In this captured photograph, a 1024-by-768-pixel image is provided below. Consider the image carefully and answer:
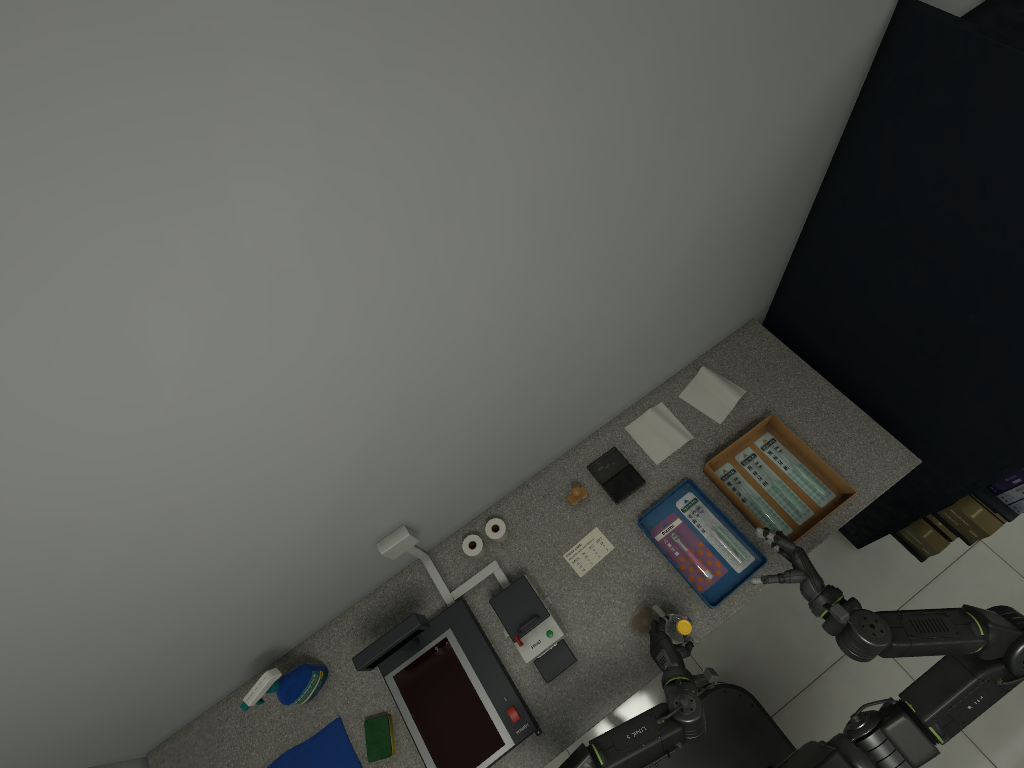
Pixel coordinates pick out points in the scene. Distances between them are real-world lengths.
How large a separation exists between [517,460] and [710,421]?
611 millimetres

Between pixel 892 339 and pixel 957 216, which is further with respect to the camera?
pixel 892 339

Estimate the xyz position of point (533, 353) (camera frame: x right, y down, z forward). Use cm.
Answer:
(4.5, -6.4, 115.3)

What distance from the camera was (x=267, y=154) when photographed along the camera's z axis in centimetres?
55.5

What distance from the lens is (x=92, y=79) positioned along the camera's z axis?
1.434 feet

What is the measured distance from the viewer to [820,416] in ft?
5.328

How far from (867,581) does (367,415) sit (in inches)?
86.87

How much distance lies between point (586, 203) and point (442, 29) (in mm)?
391

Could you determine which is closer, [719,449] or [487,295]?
[487,295]

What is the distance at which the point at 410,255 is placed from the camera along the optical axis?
0.762 meters

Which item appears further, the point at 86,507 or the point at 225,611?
the point at 225,611

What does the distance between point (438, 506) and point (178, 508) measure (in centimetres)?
68.1

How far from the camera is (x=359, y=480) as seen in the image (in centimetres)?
112.0

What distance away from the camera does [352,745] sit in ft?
4.728

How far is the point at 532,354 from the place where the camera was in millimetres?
1154

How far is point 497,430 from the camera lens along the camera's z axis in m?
1.321

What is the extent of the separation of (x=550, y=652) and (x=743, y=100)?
131.4 cm

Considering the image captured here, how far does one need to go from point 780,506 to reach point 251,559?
4.372 feet

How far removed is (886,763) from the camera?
3.251ft

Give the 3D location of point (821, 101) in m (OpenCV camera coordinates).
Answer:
(0.610, -0.556, 1.087)

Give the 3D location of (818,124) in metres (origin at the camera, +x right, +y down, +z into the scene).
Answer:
(0.636, -0.539, 1.145)

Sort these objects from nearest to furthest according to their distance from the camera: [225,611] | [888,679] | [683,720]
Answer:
[683,720]
[225,611]
[888,679]

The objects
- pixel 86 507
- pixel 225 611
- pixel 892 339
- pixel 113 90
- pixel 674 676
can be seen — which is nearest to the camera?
pixel 113 90
